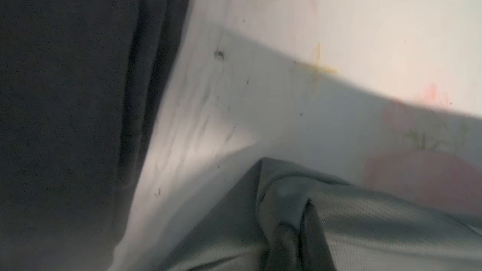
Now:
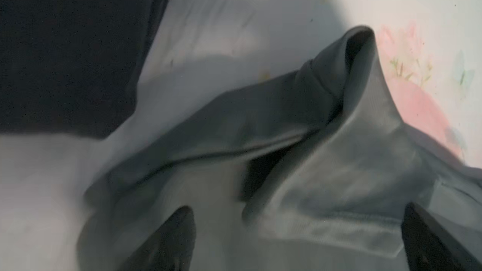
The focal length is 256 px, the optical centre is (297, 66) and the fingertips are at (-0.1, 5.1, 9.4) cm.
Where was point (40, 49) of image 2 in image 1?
[27, 232]
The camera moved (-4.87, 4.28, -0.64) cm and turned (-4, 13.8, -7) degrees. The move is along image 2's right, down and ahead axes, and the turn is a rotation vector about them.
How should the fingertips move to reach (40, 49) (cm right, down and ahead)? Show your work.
Same point in image 1: (27, 232)
Lens distortion: small
With the camera's turn undone = (27, 232) rotated by (4, -13.8, 7) degrees = (-159, 216)
Shift in x = -159 - 40 = -199 px
Pixels from centre = -159 - 297 = -456 px
Depth = (focal length * move right - pixels from centre * move ahead) / shift = (256 * (-4.87) - (-456) * (-0.64)) / (-199) = (-1246.72 - 291.84) / (-199) = -1538.56 / (-199) = 7.7 cm
Right of the camera = (x - centre x) * depth / focal length = (40 - 297) * 7.7 / 256 = -7.7 cm
Down from the camera = (y - centre y) * depth / focal length = (49 - 66) * 7.7 / 256 = -0.5 cm
Offset = (right, down, depth) - fingertips = (-7.7, -0.5, 7.7) - (-0.1, 5.1, 9.4) = (-7.6, -5.6, -1.7) cm
If I closed now, would that point be between the fingertips? no
